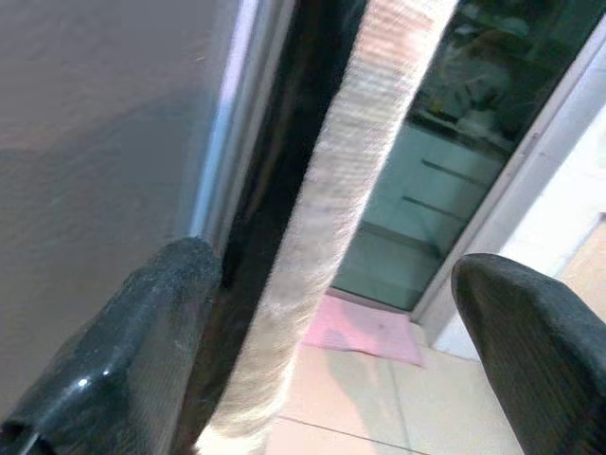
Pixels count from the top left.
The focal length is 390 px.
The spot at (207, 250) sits 3.8 inches from the camera.
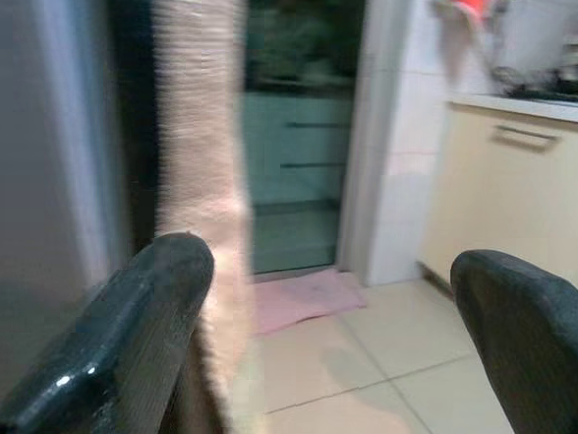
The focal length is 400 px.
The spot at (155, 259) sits 3.2 inches from the camera.
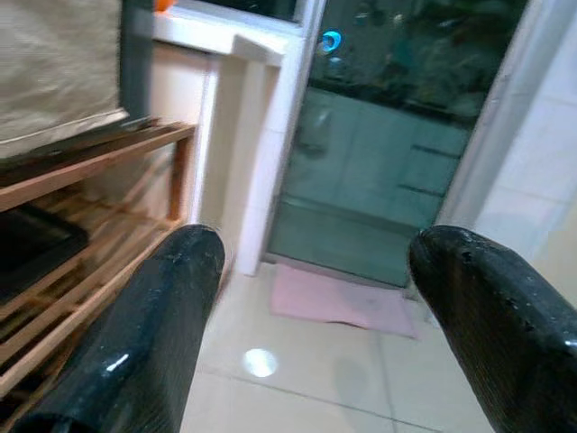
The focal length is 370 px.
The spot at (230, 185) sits 35.8 inches from the camera.
